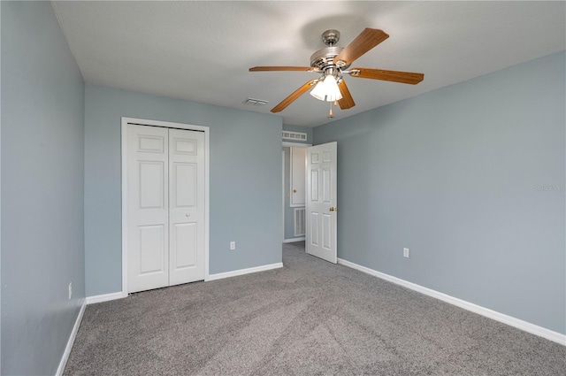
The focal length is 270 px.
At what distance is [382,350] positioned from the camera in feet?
6.97

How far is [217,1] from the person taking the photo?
1.65 meters

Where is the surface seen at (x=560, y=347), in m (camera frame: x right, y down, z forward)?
(2.26, 1.30, 2.17)

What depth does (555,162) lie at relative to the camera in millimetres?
2266

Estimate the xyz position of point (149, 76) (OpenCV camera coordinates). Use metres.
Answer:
(-1.39, -1.15, 2.76)

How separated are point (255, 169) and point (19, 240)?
301cm

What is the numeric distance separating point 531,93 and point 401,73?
5.19 ft

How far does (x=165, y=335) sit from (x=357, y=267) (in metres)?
2.85

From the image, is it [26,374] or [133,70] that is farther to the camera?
[133,70]

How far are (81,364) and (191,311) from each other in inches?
38.2

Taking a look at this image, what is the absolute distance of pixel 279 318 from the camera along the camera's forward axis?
261 cm

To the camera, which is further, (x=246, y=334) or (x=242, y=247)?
(x=242, y=247)

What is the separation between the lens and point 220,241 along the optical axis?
3771mm

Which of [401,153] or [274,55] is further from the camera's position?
[401,153]

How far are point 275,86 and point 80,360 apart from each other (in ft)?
9.85

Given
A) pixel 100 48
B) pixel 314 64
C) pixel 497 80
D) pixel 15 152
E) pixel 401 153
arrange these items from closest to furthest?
1. pixel 15 152
2. pixel 314 64
3. pixel 100 48
4. pixel 497 80
5. pixel 401 153

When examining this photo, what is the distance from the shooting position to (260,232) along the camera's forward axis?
4098 millimetres

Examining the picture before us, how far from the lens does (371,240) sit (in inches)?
156

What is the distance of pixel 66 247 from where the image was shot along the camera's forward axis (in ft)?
6.82

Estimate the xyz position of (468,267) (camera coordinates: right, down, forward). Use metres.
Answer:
(1.97, 0.85, 2.84)

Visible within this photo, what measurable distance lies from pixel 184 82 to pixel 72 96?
1023 millimetres

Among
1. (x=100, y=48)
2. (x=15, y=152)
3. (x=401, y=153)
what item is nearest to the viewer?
(x=15, y=152)

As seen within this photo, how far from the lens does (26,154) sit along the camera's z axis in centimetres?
129
